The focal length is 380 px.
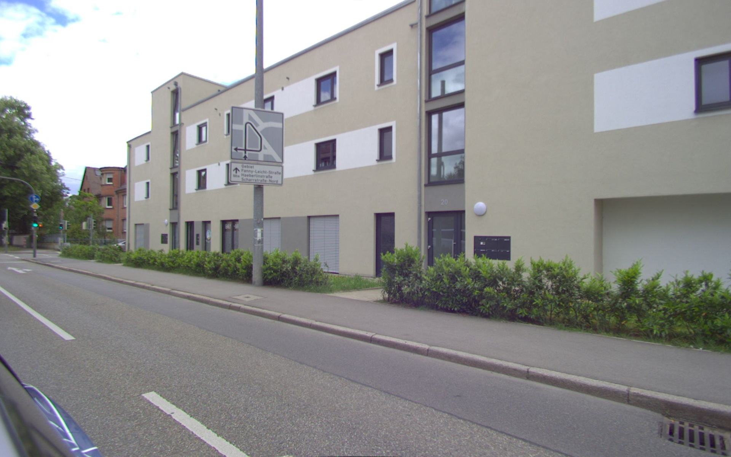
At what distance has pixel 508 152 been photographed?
37.0 ft

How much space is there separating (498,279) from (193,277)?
1132 centimetres

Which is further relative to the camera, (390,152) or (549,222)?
(390,152)

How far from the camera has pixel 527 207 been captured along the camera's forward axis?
10.9 m

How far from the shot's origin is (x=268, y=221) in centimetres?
1971

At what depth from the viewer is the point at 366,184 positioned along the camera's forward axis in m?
14.9

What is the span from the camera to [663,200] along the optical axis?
9.88 m

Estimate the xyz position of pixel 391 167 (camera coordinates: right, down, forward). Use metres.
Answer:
(1.18, -2.15, 14.09)

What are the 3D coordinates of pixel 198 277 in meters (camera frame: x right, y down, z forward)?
(-5.85, 1.77, 13.80)

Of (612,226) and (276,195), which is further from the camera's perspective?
(276,195)

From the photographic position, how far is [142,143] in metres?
30.8

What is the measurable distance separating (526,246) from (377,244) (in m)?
5.55

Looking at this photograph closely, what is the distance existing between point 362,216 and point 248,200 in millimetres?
8226

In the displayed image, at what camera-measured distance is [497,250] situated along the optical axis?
1144 centimetres

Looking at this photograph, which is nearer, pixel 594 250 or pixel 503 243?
pixel 594 250

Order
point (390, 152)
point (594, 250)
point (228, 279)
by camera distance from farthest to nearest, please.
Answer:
point (390, 152), point (228, 279), point (594, 250)

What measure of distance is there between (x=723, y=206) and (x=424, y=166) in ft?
25.7

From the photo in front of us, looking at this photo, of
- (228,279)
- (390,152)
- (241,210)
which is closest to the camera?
(228,279)

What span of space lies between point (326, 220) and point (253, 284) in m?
5.88

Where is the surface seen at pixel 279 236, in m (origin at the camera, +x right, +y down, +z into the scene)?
(-3.96, 0.44, 18.73)

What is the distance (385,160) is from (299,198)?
5225 mm

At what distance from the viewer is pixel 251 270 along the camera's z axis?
37.8 feet

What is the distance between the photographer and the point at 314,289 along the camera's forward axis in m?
10.3
